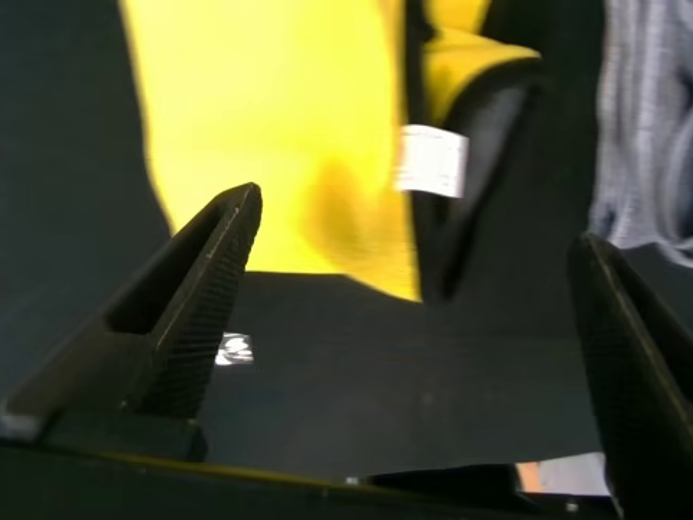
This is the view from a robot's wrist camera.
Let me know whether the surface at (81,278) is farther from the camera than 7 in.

Yes.

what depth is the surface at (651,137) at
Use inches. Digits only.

8.0

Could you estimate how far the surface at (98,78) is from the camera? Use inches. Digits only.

8.3

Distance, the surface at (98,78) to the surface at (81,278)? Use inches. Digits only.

4.2

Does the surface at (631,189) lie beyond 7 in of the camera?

Yes.

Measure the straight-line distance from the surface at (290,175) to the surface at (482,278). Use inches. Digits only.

5.9

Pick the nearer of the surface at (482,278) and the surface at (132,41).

surface at (132,41)

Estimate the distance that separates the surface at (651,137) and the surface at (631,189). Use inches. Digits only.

1.1

